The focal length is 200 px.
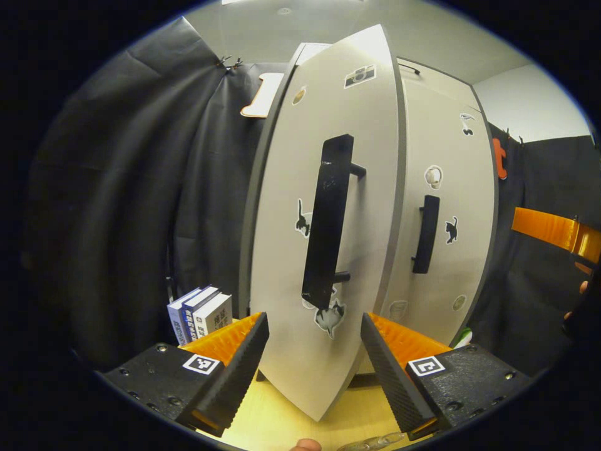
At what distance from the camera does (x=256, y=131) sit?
0.689 meters

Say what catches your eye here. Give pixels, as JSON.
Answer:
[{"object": "long black handle", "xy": [328, 219]}, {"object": "yellow wooden table", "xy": [287, 407]}]

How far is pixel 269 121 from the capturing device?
33.0cm

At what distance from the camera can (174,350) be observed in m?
0.065

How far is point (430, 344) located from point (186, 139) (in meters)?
0.860

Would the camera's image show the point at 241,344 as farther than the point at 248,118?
No

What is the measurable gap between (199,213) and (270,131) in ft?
1.689

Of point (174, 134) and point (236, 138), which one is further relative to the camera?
point (236, 138)

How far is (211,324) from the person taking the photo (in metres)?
0.421

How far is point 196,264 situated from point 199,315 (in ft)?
1.187

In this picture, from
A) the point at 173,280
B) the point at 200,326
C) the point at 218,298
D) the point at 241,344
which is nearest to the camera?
the point at 241,344

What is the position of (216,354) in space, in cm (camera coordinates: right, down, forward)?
(-4.5, 7.5, 7.7)

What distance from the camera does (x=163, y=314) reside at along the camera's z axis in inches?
22.68

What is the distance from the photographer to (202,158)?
0.679 m

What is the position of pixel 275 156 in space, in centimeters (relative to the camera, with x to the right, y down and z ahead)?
(-4.3, -13.0, 31.3)

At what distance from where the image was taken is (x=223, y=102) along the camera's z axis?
2.219ft

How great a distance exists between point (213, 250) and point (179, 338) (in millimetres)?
410

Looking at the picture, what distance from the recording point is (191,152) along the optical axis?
25.67 inches
